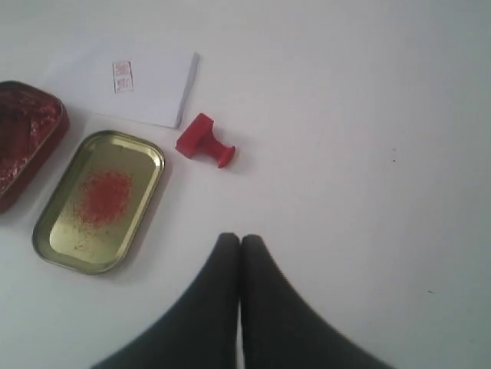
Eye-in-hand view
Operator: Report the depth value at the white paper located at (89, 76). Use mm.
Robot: 416
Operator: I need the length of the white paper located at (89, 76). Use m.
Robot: 0.151
